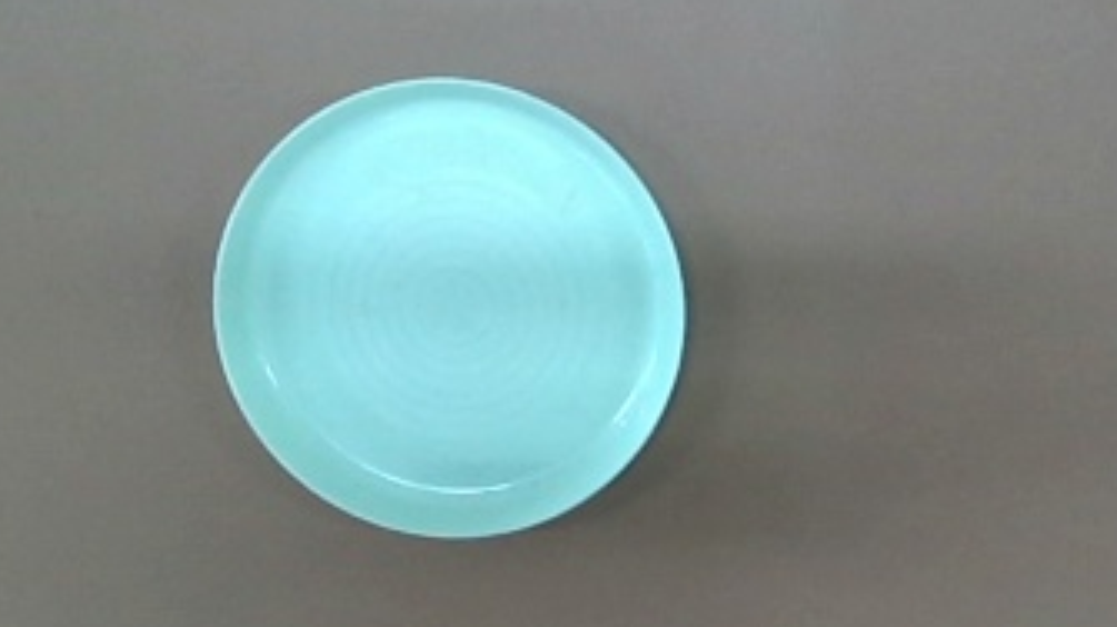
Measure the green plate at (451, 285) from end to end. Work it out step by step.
Actual size ≈ 18.5 cm
Endpoints: (215, 308), (681, 308)
Apparent size = 681 - 215 = 466 px
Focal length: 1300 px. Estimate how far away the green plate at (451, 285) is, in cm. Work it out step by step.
Depth = focal length * actual size / apparent size = 1300 * 18.5 / 466 = 51.6 cm
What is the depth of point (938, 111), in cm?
50.8
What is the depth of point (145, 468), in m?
0.54
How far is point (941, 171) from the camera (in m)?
0.51
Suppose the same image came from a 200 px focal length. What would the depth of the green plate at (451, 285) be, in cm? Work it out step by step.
Depth = focal length * actual size / apparent size = 200 * 18.5 / 466 = 7.9 cm
